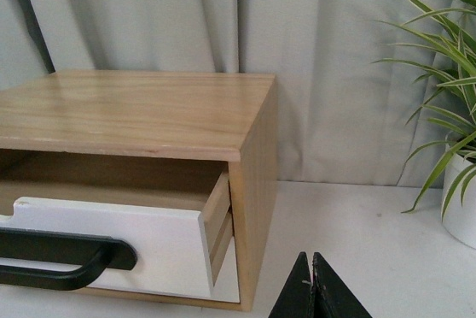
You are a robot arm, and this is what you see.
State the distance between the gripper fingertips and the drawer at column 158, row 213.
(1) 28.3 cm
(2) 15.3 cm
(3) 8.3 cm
(2)
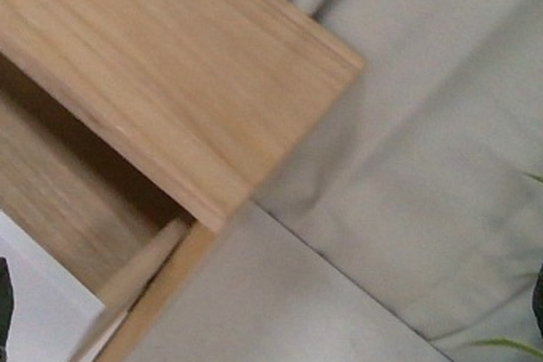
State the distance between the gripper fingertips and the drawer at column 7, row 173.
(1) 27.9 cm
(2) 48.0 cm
(1)
